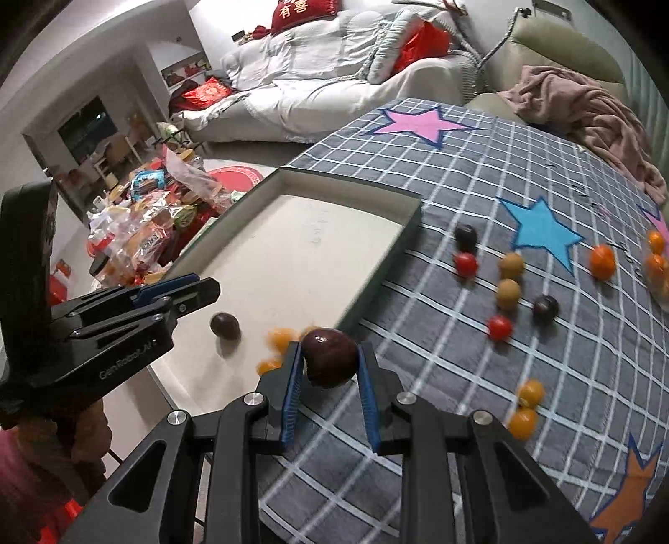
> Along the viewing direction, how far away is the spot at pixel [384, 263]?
around 210 mm
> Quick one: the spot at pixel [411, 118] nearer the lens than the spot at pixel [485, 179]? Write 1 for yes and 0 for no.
0
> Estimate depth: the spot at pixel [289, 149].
around 1623 mm
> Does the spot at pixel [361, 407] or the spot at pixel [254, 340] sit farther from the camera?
the spot at pixel [254, 340]
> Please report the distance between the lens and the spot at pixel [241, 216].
around 317 mm
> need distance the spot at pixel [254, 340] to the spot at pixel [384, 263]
around 133 mm
